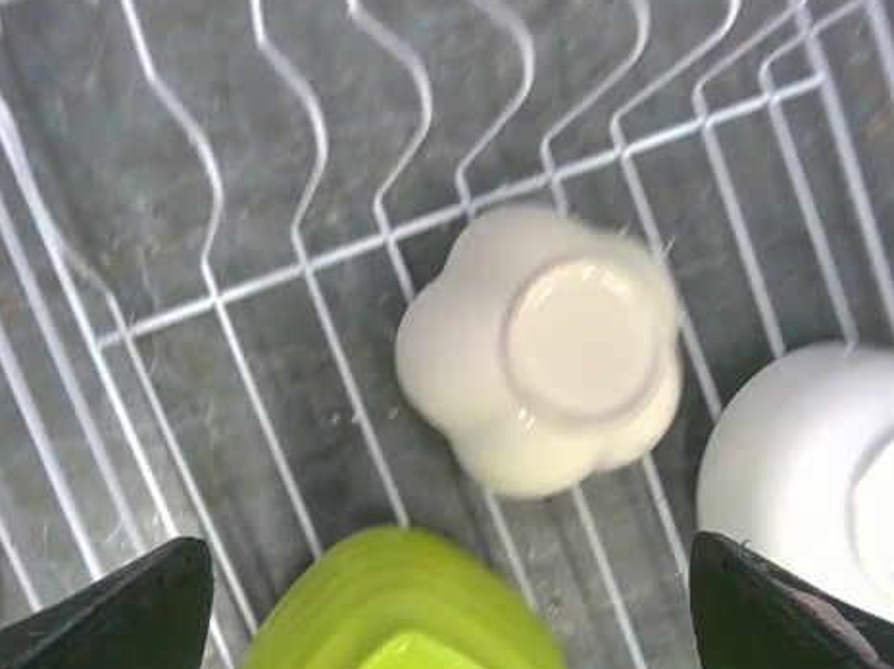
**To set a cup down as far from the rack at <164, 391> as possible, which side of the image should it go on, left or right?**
right

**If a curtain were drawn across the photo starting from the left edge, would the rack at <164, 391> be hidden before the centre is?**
yes

